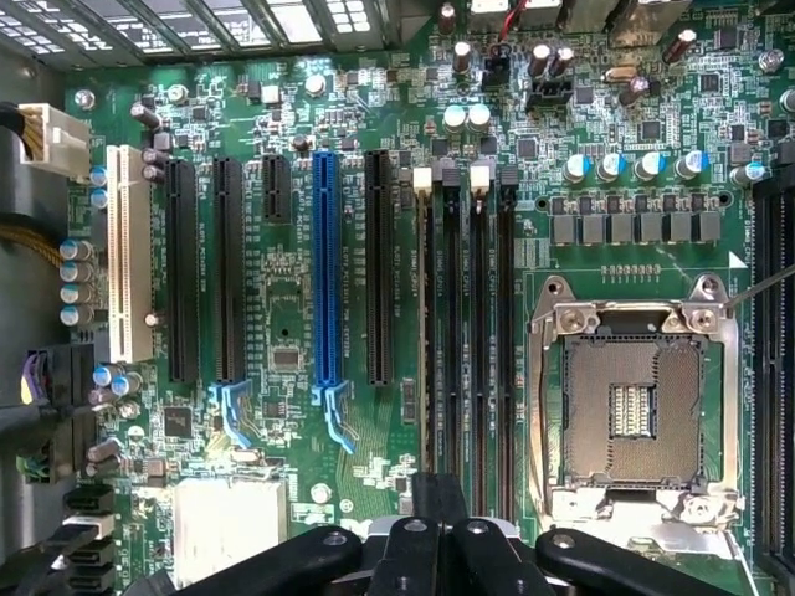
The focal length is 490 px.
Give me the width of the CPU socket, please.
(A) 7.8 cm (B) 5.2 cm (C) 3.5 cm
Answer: (A) 7.8 cm
